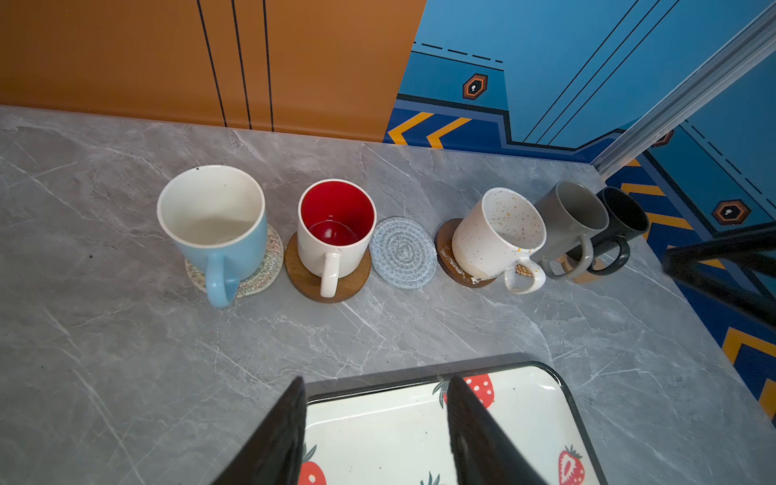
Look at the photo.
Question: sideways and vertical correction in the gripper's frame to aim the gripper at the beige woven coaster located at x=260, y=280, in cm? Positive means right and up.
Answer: -13.6, -9.7

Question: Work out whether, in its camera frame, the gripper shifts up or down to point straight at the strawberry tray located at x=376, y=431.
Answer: down

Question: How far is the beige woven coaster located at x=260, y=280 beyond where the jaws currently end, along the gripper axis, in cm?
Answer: 20.6

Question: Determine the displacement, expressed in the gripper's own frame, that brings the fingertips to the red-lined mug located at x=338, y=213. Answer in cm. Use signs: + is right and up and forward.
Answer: -4.8, -4.2, 26.5

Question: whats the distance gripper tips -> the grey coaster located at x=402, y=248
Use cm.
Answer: 30.5

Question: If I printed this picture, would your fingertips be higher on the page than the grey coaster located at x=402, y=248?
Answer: no

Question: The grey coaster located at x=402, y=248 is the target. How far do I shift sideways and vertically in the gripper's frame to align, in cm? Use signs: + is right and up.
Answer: 3.9, -10.2

